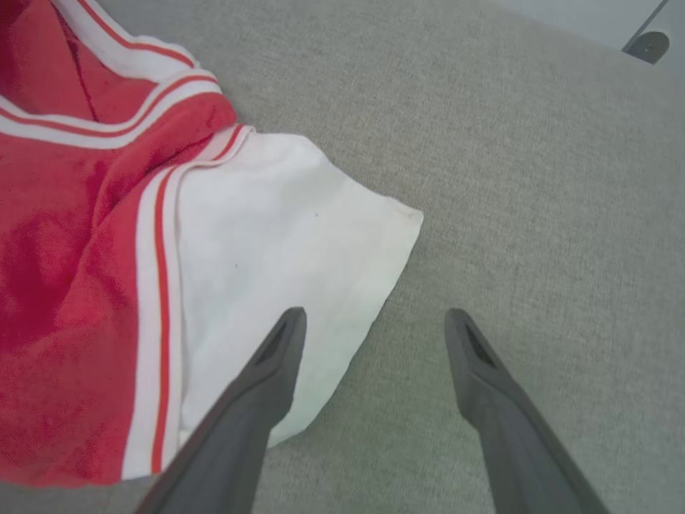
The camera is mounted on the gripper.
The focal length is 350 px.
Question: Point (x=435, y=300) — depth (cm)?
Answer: It's about 17.4 centimetres away.

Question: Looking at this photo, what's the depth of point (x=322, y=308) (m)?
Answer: Looks like 0.169 metres.

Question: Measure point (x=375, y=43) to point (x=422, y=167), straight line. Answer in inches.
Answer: Looks like 3.7 inches.

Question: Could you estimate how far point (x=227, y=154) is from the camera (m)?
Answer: 0.168 metres.

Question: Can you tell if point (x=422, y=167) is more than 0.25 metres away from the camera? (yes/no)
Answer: No

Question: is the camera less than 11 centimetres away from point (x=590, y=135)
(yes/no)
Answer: No

